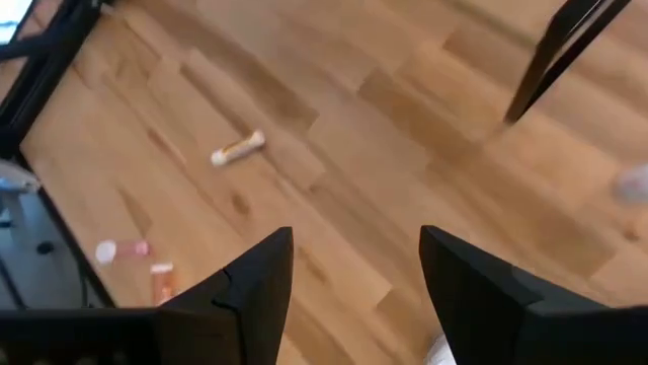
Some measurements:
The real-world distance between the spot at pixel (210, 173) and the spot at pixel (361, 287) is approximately 0.25 meters.
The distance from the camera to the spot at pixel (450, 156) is 0.34 meters.
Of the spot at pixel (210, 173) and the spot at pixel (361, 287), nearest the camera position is the spot at pixel (361, 287).
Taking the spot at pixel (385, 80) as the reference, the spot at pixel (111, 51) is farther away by 0.16 meters.
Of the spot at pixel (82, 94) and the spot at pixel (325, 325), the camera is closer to the spot at pixel (325, 325).
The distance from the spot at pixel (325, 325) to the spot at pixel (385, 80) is 0.28 meters.
